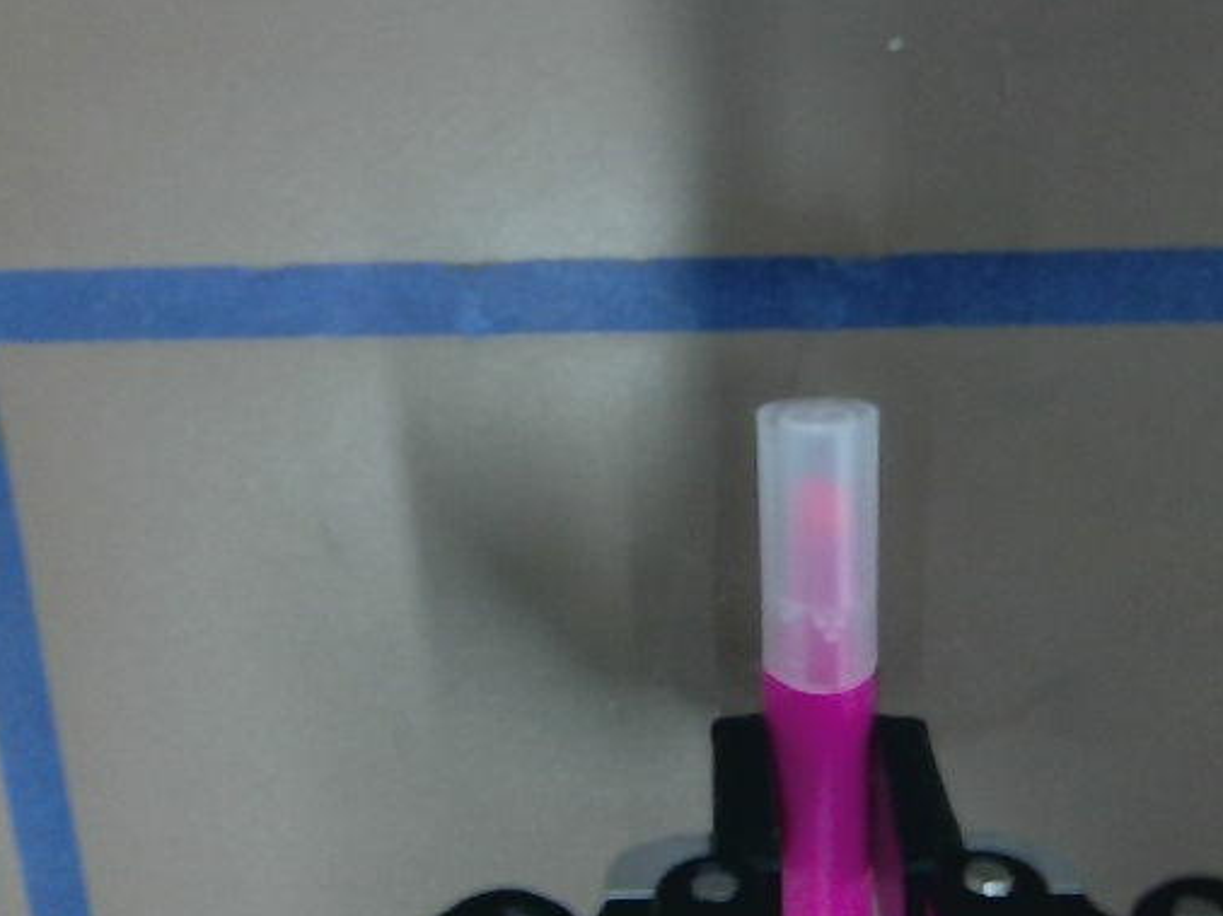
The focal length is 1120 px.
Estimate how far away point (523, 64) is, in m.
0.149
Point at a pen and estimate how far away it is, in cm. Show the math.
Position in the image: (818, 491)
Opposite edges: (764, 680), (873, 680)
Span in pixels = 873 - 764 = 109 px
Physical span: about 1.4 cm
Depth = focal length * physical span / span in pixels = 1120 * 1.4 / 109 = 14.4 cm
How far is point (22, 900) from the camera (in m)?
0.181
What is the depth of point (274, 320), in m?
0.158
